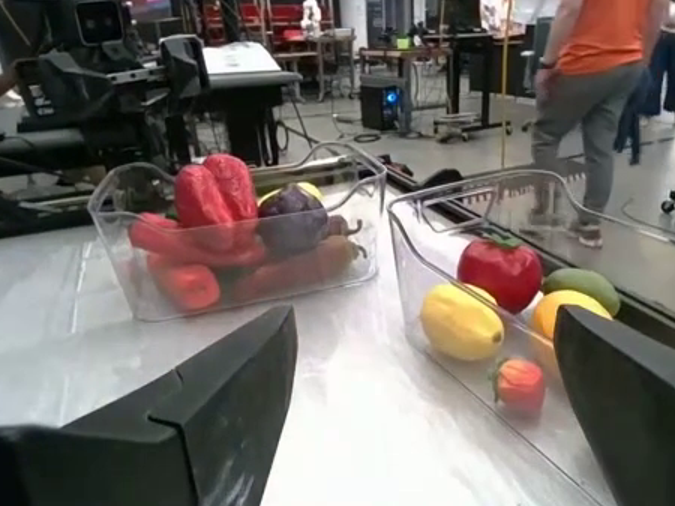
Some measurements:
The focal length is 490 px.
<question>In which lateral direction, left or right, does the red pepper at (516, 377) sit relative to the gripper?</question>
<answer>right</answer>
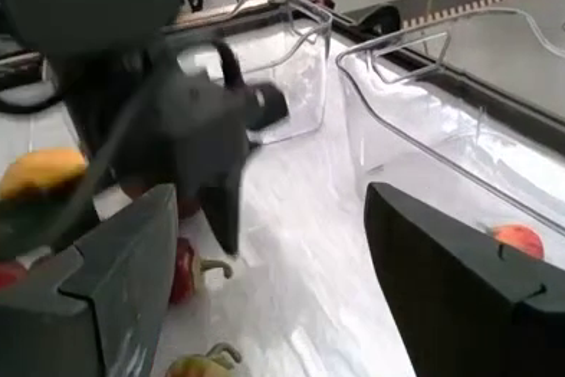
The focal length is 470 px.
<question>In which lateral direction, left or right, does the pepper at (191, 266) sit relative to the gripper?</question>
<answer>left</answer>
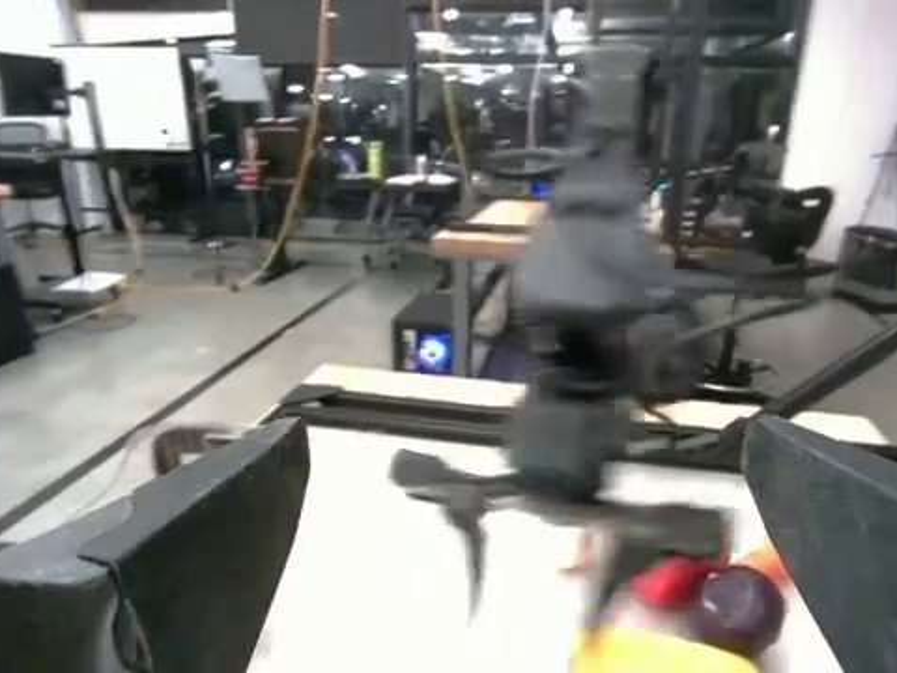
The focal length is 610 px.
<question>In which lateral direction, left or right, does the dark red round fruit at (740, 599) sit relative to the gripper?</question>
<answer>right</answer>
